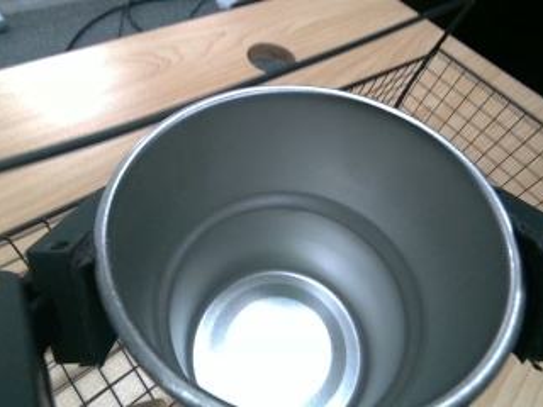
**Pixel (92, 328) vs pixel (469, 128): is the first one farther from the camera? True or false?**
False.

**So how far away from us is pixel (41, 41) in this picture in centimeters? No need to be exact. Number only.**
123

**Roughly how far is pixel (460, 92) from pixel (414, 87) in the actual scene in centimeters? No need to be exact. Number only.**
6

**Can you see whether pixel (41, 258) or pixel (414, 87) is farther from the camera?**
pixel (414, 87)

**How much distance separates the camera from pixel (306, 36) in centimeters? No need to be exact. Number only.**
39

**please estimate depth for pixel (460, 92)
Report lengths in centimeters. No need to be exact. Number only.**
39

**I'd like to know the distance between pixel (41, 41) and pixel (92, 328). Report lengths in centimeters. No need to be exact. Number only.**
148

